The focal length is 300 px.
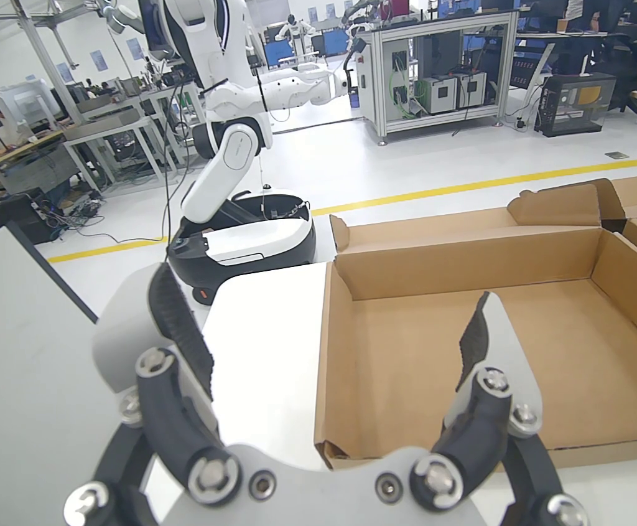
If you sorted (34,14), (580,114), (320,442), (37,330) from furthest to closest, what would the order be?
1. (34,14)
2. (580,114)
3. (37,330)
4. (320,442)

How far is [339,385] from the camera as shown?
25.1 centimetres

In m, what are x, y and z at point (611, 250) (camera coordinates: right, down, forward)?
(0.323, -0.015, 0.305)

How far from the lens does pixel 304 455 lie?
26.1 cm

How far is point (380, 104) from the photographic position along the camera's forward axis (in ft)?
9.223

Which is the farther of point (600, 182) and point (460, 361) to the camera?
point (600, 182)

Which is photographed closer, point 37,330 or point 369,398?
point 369,398

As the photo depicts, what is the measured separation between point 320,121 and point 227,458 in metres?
4.291

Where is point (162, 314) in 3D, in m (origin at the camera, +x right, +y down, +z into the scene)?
(-0.049, 0.016, 0.091)

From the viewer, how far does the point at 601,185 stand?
0.338 meters

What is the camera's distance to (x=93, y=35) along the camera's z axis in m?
4.071

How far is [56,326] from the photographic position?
43.8 cm

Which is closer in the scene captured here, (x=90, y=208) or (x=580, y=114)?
(x=580, y=114)

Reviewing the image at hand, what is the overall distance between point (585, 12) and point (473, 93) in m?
1.151

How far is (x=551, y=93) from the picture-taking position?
240.8 cm

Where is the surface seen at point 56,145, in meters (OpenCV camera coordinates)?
(-2.885, -1.294, 3.212)

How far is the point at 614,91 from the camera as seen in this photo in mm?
2581

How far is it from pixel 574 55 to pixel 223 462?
3844mm

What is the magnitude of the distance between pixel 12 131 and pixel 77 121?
2.171 ft

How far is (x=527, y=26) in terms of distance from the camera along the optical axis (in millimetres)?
2597

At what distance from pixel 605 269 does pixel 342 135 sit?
3.381 meters

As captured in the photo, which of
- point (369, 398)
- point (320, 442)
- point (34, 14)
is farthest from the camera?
point (34, 14)

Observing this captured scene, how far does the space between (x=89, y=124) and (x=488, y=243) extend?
13.201ft
